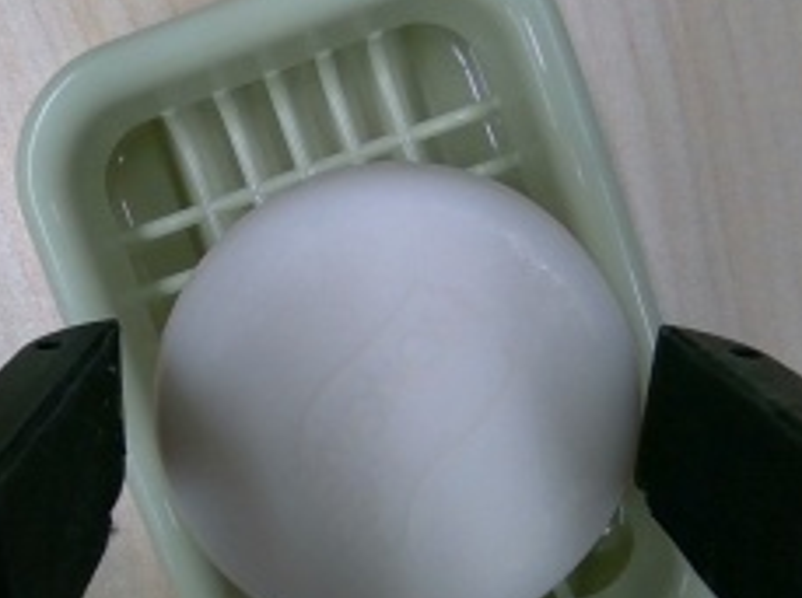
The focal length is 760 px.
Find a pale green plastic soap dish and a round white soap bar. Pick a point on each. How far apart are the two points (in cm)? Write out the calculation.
Pale green plastic soap dish: at (393, 57), depth ≈ 13.1 cm
Round white soap bar: at (397, 365), depth ≈ 9.4 cm
Offset across the image ≈ 5.0 cm
Depth offset = 13.1 − 9.4 = 3.7 cm
Straight-line distance = √(offset across the image² + depth offset²) = √(5.0² + 3.7²) = 6.2 cm
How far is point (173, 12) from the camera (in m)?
0.142
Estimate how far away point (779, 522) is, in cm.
7.1
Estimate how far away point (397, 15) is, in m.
0.115
